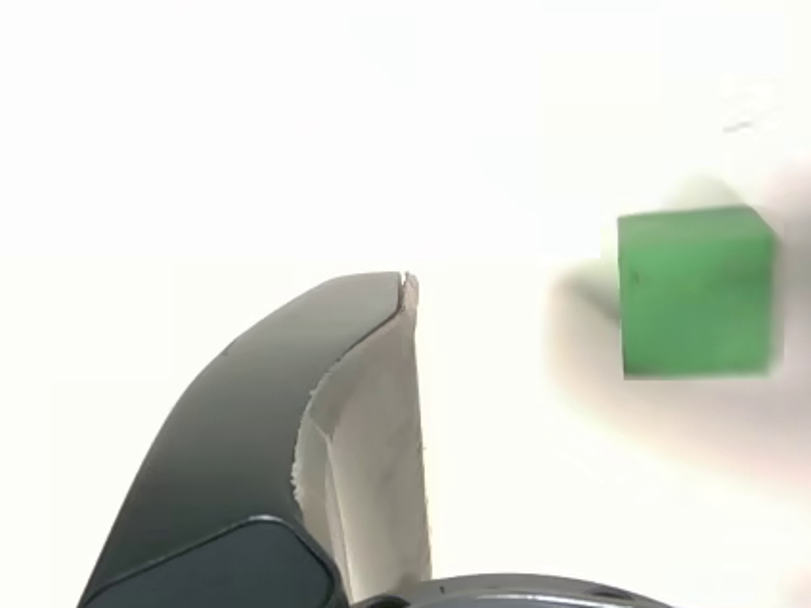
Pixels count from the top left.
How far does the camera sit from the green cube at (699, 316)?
~0.212 m
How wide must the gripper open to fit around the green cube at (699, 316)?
~0.042 m
